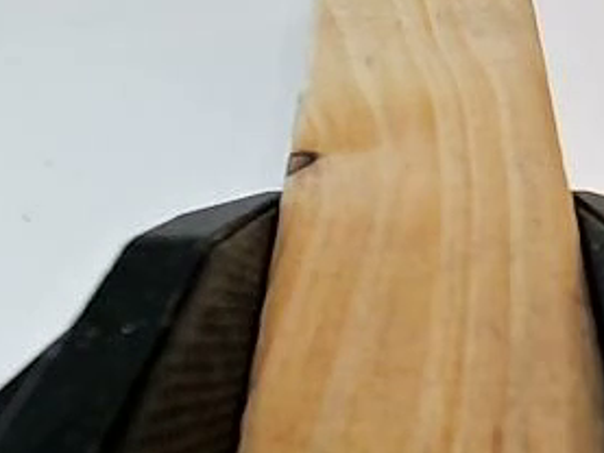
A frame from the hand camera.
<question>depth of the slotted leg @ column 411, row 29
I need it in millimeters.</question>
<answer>106 mm</answer>
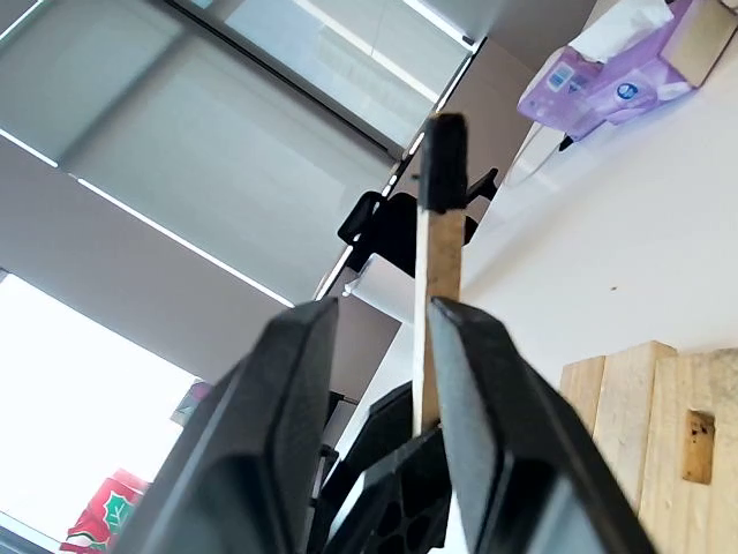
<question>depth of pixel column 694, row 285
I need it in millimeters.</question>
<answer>235 mm</answer>
